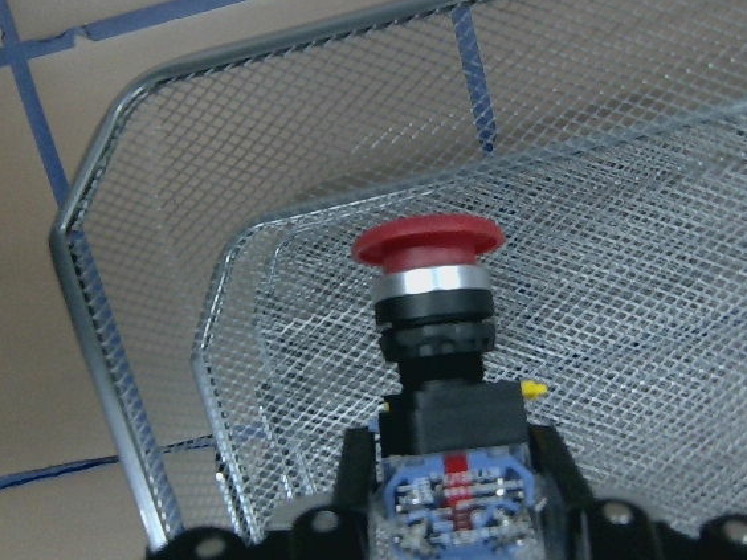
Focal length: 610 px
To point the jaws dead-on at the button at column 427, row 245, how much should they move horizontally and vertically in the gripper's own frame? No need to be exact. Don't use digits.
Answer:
one centimetre to the left, then six centimetres up
